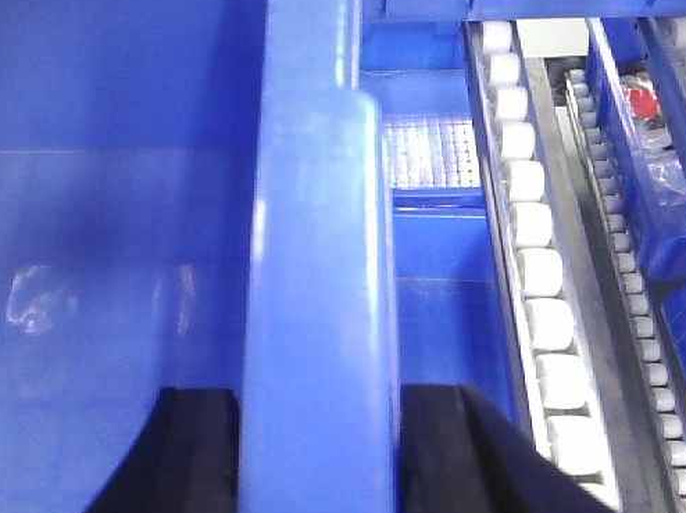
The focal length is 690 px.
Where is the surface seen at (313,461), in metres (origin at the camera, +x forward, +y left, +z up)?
(0.092, 0.004, -0.027)

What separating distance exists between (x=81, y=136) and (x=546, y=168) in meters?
0.321

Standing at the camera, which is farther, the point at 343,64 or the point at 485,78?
the point at 485,78

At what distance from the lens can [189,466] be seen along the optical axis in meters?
0.090

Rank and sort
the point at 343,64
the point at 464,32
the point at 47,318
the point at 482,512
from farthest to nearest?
the point at 464,32, the point at 47,318, the point at 343,64, the point at 482,512

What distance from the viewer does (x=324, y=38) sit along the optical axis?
134mm

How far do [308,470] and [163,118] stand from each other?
0.234 meters

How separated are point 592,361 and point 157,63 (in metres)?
0.286

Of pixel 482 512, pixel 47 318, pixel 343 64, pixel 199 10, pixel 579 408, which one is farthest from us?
pixel 579 408

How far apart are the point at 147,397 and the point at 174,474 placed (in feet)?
0.622

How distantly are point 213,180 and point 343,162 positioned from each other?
0.210 m

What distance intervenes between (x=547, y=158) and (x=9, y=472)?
393 millimetres

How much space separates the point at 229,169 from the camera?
1.047 ft

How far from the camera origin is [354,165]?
0.374 feet

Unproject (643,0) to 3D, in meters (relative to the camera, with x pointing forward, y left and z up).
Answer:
(0.522, -0.222, 0.190)

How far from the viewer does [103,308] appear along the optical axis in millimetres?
286

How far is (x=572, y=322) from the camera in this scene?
15.91 inches

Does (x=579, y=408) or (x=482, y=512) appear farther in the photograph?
(x=579, y=408)

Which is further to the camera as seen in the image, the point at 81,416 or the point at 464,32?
the point at 464,32

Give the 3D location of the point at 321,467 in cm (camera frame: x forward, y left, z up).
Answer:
(9.1, 0.3, -2.8)

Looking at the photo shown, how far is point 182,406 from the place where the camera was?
0.103m

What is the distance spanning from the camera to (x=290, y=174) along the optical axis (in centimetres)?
11.4

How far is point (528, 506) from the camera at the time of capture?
8.0 centimetres
